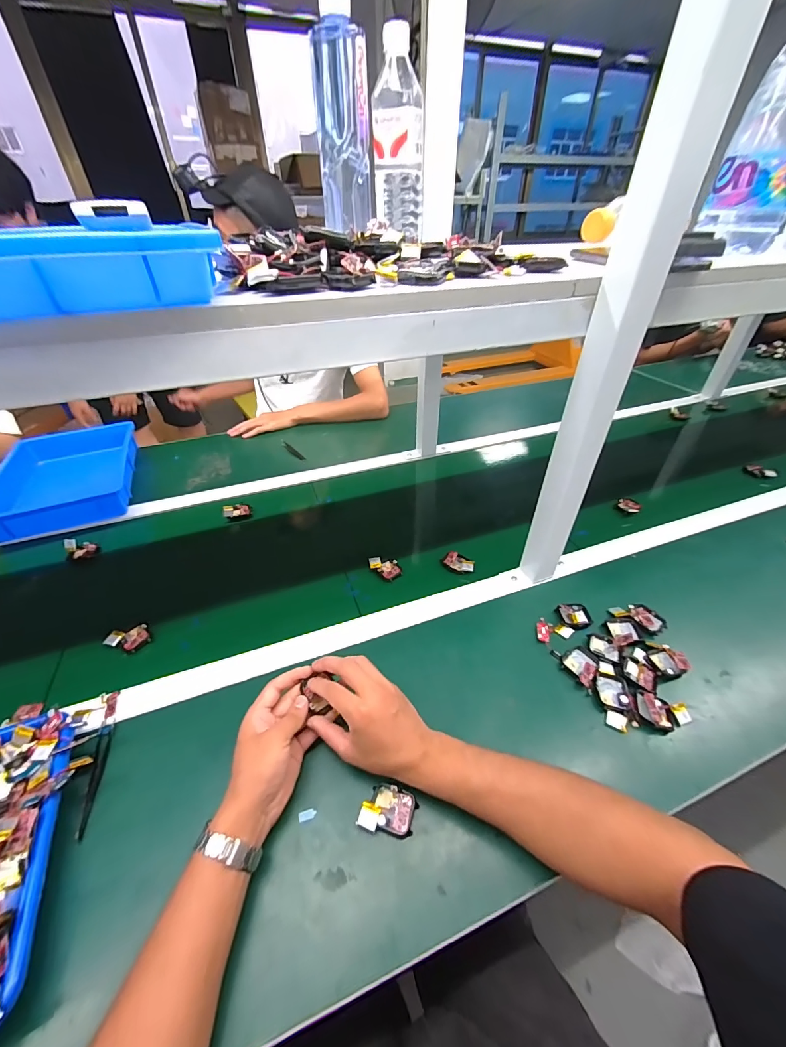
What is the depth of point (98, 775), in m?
0.406
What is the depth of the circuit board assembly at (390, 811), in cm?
38.3
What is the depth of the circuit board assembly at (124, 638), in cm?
53.8
